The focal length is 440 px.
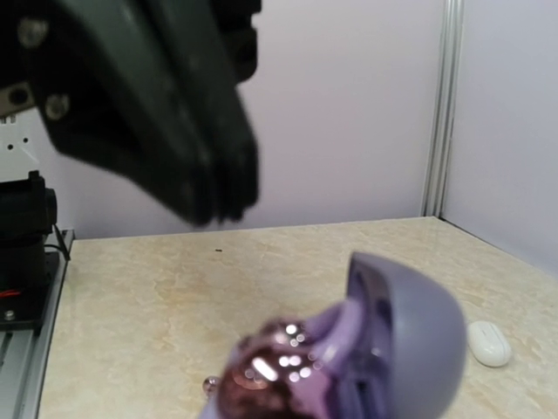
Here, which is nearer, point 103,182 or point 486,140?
point 103,182

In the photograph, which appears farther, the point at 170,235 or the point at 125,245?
the point at 170,235

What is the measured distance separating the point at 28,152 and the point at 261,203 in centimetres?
46.8

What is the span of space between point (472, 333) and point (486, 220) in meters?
0.451

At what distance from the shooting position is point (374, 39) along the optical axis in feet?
2.682

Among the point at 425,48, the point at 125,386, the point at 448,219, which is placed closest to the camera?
the point at 125,386

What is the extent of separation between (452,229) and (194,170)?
0.861m

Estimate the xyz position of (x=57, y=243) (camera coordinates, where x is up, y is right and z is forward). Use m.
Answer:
(-0.052, -0.331, 0.635)

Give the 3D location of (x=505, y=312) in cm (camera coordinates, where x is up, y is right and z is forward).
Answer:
(-13.1, 29.5, 52.3)

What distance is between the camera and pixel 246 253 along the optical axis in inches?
26.58

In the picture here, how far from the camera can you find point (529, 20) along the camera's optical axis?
0.685 meters

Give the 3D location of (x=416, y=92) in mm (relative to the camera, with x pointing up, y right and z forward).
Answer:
(244, 294, 884)

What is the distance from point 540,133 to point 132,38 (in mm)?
792

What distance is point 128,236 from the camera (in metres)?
0.772

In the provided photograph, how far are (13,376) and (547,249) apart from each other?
0.782m

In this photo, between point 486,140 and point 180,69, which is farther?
point 486,140

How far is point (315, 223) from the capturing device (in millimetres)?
890

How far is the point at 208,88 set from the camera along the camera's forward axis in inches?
2.64

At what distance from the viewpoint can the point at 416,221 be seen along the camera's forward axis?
2.883 ft

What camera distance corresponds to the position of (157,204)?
77.4 centimetres

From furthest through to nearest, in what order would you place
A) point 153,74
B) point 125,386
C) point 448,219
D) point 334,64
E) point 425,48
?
point 448,219
point 425,48
point 334,64
point 125,386
point 153,74

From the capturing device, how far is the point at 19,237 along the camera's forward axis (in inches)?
18.71

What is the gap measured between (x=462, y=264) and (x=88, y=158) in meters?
0.669
